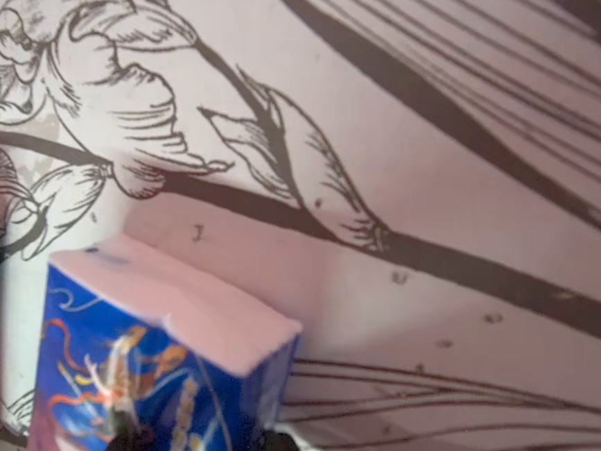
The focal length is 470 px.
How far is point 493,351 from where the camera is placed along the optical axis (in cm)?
9.4

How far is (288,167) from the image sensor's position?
9.9 cm

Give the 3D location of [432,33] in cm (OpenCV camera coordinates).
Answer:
(2.2, -3.2, 8.8)

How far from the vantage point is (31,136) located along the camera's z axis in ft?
0.39

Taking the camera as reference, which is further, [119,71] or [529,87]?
[119,71]

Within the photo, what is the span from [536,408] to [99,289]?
0.266 feet

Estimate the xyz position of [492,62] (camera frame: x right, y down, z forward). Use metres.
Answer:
(0.031, -0.026, 0.086)

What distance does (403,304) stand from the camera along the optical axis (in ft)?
0.32

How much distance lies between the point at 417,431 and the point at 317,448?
22 mm

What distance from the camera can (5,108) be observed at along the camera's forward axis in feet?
0.40

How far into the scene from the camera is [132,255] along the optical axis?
10.5 centimetres

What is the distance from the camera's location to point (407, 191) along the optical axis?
9.3 centimetres

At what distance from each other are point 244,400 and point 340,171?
44 millimetres

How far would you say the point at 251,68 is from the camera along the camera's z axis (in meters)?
0.10

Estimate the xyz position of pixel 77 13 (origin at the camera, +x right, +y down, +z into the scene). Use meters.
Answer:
(-0.057, -0.051, 0.108)

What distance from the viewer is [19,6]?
0.11 metres

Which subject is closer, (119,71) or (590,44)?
(590,44)

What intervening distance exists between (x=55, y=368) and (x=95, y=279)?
0.065ft

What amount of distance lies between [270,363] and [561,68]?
6.7 centimetres
